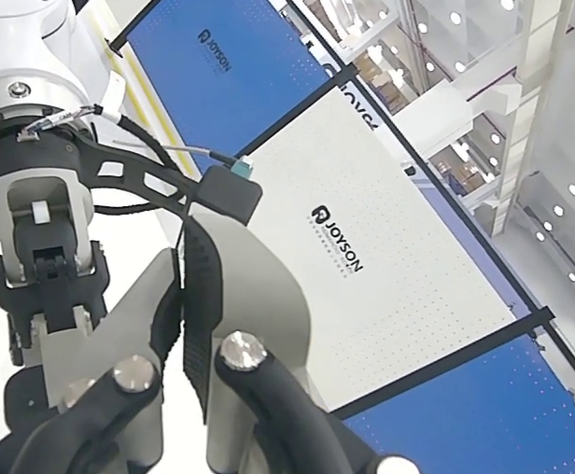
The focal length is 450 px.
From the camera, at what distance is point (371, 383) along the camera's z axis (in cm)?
148.9

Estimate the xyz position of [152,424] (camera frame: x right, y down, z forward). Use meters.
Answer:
(-0.024, 0.033, 0.080)

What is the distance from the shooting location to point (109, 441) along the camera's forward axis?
7.1 cm

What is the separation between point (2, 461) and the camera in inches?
2.68

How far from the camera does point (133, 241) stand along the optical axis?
1.996ft

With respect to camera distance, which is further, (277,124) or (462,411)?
(277,124)

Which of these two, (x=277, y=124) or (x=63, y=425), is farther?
(x=277, y=124)

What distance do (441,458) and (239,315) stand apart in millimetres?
1604

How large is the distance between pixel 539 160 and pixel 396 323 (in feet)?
14.397

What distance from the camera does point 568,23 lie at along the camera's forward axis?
11.256 feet

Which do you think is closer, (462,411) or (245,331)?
(245,331)

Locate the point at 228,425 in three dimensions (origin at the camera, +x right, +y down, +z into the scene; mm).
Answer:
(-11, 34, 83)

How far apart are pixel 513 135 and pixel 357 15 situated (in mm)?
1843

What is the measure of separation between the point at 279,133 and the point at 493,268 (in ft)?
2.653

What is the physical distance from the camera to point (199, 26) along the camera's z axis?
1.856 m

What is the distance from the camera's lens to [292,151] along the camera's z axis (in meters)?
1.641

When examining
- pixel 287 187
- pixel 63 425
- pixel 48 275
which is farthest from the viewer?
pixel 287 187

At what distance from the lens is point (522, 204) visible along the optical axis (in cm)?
538.8

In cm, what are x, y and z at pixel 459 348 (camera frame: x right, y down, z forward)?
(49.2, 31.9, 143.7)

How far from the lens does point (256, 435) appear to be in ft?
0.257

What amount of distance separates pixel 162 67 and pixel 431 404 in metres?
1.649

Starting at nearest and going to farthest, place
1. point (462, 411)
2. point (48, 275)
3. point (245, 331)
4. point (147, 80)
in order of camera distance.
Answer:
point (245, 331)
point (48, 275)
point (462, 411)
point (147, 80)

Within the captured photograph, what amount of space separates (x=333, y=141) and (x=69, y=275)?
1.422 m
